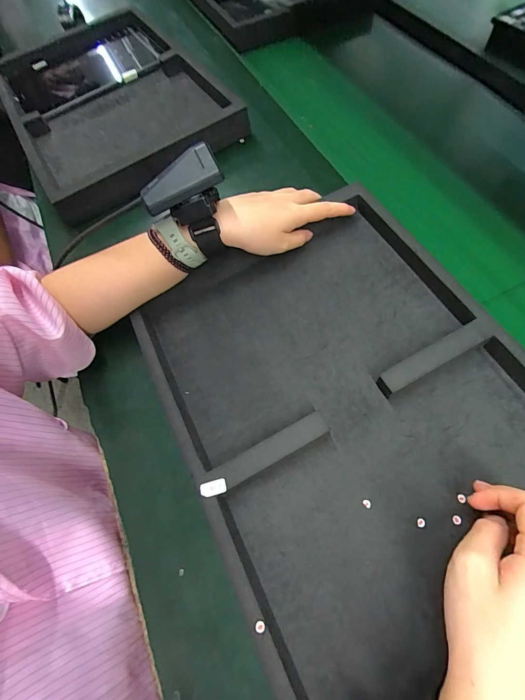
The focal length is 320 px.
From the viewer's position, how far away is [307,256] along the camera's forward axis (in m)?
0.37

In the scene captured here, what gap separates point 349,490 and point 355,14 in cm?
81.6

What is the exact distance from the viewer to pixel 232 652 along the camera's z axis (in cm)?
25.1

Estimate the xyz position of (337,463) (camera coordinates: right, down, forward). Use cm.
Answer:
(6.6, 9.8, 27.8)

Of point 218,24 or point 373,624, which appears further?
point 218,24

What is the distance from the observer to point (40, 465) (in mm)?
294

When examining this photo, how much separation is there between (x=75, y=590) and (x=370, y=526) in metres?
0.23

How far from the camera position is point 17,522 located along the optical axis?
0.23 meters

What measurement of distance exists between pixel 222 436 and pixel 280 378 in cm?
7.7

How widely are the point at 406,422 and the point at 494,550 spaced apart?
11.1 centimetres

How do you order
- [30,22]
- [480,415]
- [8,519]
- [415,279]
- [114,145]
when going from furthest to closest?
[30,22] > [114,145] > [415,279] > [480,415] > [8,519]

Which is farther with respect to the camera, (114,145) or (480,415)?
(114,145)

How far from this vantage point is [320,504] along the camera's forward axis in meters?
0.27

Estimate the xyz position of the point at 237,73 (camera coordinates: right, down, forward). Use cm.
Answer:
(-4.0, -47.1, 54.8)

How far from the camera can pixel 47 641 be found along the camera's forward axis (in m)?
0.22

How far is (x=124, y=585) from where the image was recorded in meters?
0.27

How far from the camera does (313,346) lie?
1.060 ft

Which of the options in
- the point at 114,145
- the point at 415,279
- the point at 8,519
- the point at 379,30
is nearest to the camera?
the point at 8,519

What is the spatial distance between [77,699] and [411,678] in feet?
0.70

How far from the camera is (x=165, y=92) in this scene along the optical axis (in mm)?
516

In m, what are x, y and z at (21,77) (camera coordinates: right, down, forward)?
(-0.406, -0.463, 0.568)

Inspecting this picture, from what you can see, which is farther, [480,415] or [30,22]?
[30,22]

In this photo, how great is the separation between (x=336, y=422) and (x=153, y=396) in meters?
0.19
